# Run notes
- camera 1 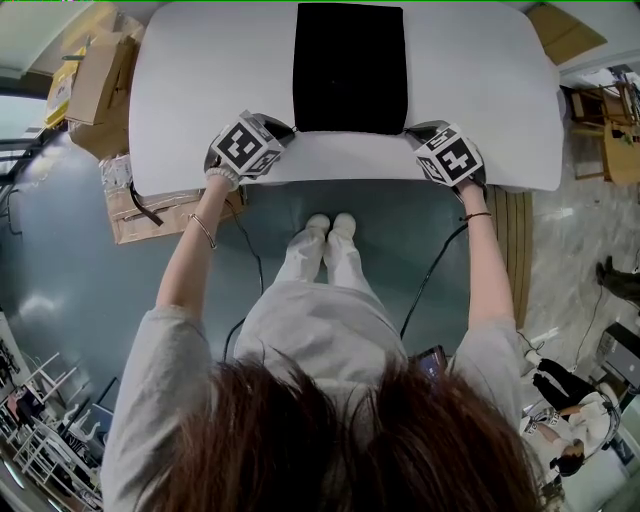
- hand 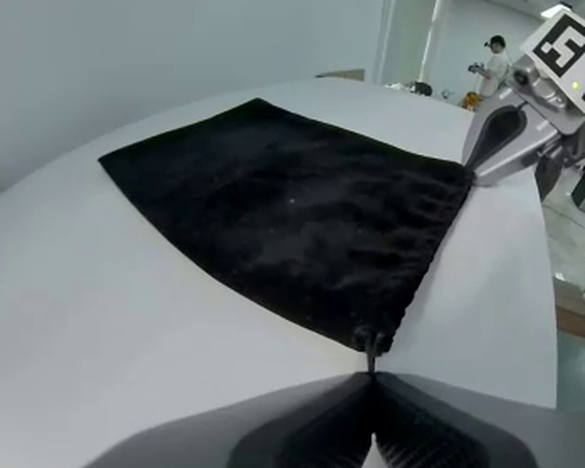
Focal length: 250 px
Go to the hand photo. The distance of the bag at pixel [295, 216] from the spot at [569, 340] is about 169.9 centimeters.
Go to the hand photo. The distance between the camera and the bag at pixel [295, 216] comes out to 19.5 centimeters.
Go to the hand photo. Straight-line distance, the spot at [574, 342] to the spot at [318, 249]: 170.3 centimeters.
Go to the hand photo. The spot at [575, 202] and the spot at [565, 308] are 252.4 centimeters apart.
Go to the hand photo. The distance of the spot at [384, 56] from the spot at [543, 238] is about 193.1 centimeters.
